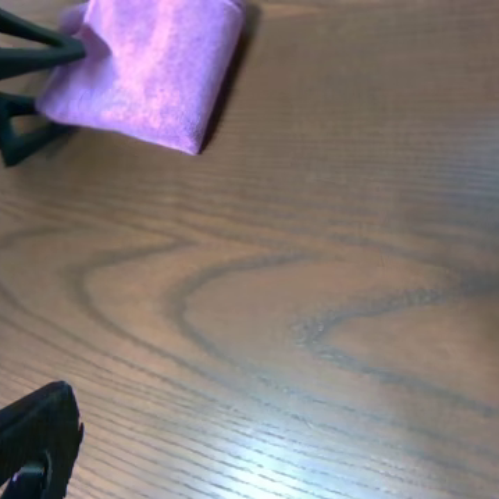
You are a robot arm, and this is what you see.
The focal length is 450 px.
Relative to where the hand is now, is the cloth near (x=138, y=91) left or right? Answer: To line up with the cloth near (x=138, y=91), the gripper must shift left.
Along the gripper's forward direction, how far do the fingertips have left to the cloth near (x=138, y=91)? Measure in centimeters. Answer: Looking down the gripper's axis, the fingertips are behind the cloth near (x=138, y=91) by 26.3 cm.
